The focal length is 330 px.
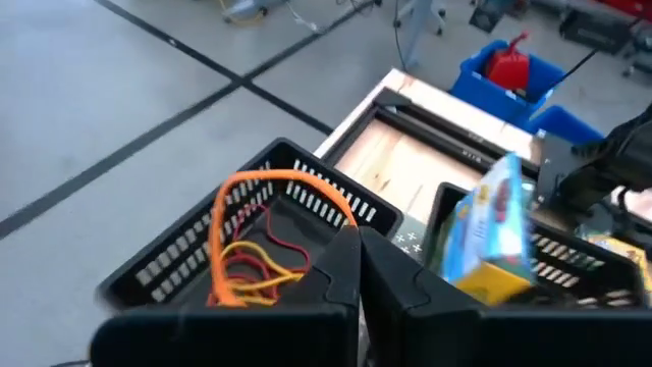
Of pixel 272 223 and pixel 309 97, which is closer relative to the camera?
pixel 272 223

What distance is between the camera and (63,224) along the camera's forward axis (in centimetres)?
126.0

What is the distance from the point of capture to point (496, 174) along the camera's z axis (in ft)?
0.695

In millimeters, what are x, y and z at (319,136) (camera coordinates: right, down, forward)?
(-51, -274, 1798)

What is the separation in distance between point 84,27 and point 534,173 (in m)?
2.630

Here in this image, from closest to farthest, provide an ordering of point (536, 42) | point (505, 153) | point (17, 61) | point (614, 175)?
point (614, 175)
point (505, 153)
point (17, 61)
point (536, 42)

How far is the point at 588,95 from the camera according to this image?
257.6 cm

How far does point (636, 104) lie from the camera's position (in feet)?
8.556

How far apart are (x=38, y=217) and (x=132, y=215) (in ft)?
1.096

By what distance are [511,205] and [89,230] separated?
149.9 centimetres

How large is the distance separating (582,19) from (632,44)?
48.0 cm

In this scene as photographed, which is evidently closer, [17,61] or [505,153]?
[505,153]

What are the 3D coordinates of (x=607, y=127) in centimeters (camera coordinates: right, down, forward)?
(198.9, -41.8, 232.4)

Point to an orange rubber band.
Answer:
[267, 174]

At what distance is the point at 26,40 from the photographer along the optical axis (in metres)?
1.898

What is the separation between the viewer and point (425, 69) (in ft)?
7.771

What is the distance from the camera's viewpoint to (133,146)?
5.092 ft

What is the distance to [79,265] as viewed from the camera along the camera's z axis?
46.37 inches
